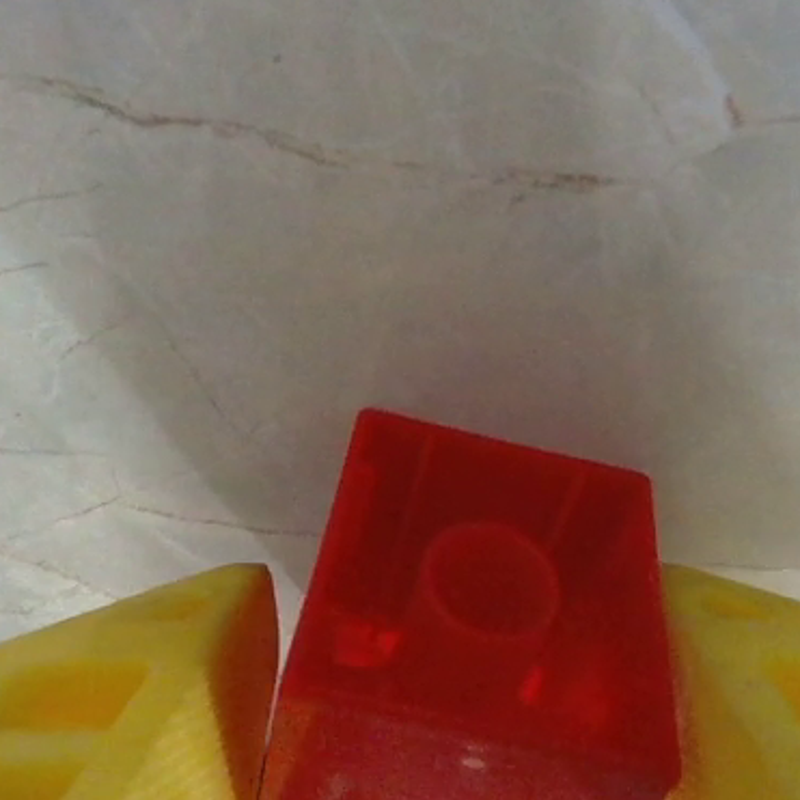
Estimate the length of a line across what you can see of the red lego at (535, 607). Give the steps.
Physical span ≈ 3.2 cm
Edges: (302, 607), (663, 607)
Span in the image = 663 - 302 = 361 px
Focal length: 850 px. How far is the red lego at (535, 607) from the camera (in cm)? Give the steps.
Depth = focal length · physical span / span in the image = 850 · 3.2 / 361 = 7.5 cm
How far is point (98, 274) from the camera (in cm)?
8.3
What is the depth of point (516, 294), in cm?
7.8
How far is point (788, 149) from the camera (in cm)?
6.7
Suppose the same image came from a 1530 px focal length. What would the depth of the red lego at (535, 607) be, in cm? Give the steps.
Depth = focal length · physical span / span in the image = 1530 · 3.2 / 361 = 13.6 cm
